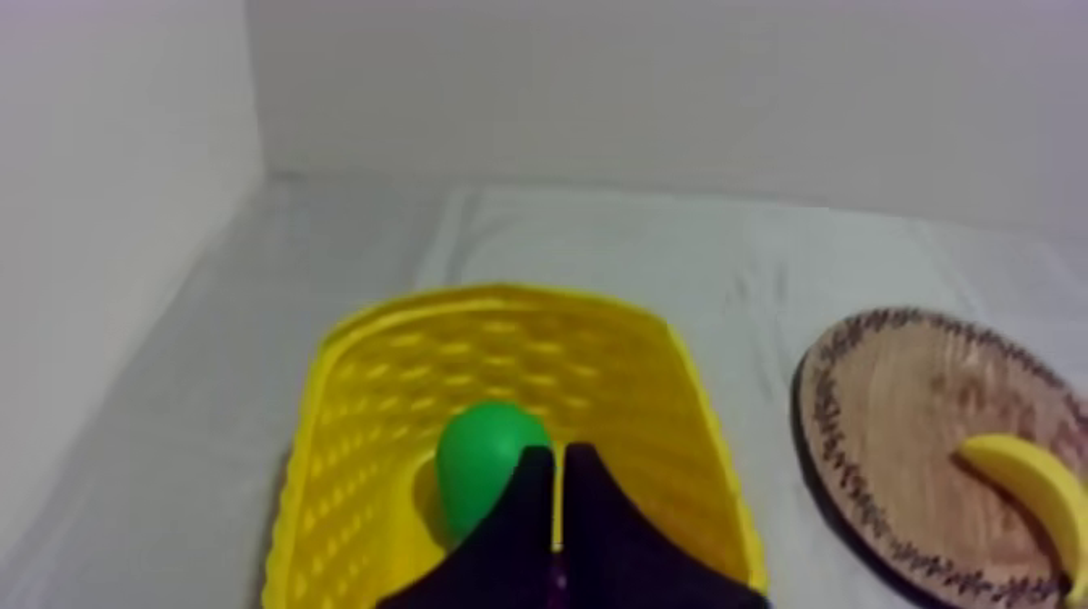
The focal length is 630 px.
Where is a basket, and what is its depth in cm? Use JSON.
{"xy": [365, 349], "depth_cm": 31.7}
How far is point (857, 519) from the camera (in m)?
0.327
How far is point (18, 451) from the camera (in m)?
0.304
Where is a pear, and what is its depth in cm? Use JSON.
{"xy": [483, 464], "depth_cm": 30.3}
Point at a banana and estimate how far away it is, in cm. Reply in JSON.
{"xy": [1037, 488], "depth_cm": 31.8}
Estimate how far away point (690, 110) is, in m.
0.642
